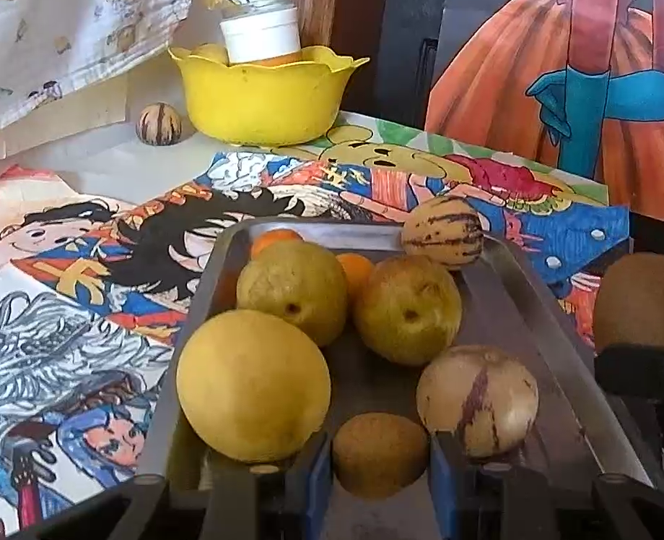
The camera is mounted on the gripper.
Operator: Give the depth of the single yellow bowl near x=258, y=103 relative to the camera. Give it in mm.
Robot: 516 mm
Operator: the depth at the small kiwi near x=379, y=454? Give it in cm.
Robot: 13.5 cm
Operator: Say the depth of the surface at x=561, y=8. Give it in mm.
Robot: 727 mm
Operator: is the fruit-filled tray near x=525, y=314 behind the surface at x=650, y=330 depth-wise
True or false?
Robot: true
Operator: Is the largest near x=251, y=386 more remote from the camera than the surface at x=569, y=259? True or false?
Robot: false
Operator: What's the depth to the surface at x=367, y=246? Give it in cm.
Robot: 36.8 cm
